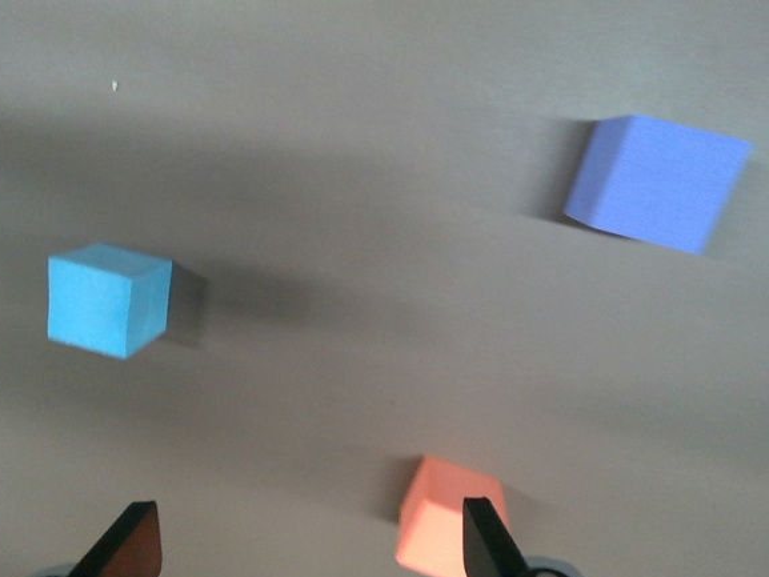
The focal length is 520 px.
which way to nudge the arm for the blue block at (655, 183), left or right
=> right
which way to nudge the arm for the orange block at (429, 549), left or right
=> right
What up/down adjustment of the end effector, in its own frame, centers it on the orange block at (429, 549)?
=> 12.7 cm down
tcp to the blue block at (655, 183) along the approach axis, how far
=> approximately 12.0 cm
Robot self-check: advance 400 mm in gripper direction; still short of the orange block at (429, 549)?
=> no
